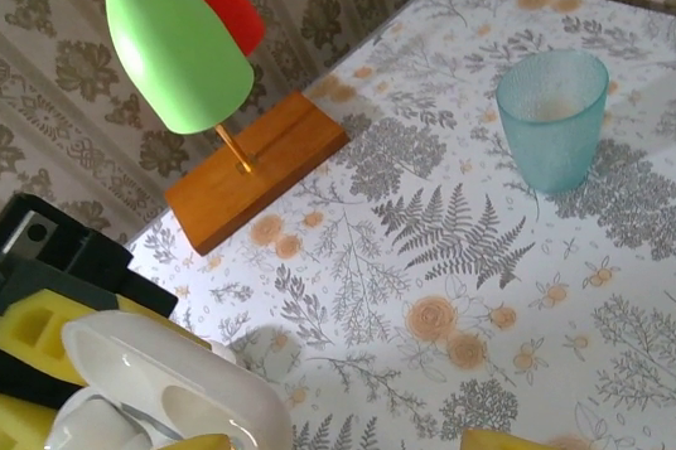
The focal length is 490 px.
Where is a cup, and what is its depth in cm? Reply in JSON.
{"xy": [551, 97], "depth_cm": 39.3}
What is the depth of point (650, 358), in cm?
33.3
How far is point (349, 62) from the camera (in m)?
0.637
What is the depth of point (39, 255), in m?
0.156
